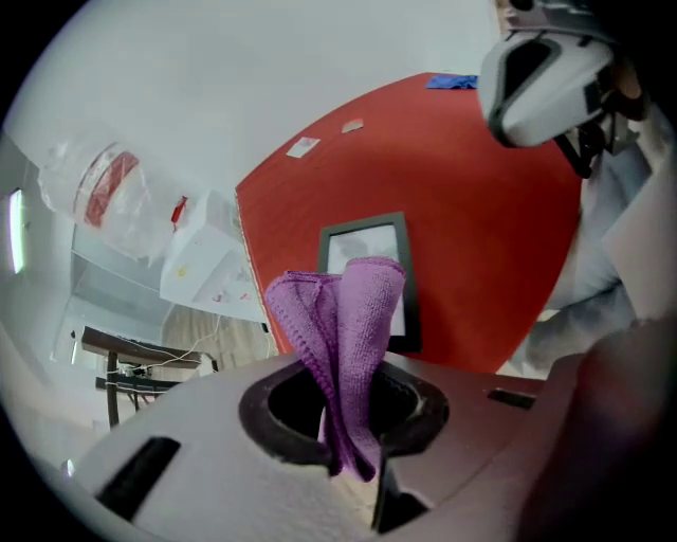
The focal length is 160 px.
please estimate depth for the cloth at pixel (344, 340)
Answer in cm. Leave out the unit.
8.2
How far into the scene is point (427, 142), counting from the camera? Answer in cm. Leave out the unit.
22.9
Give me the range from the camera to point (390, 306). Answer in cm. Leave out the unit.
8.8
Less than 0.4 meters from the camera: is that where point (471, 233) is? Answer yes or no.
yes
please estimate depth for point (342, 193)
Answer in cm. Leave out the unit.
25.4
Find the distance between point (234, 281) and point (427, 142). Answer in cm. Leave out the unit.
60.5
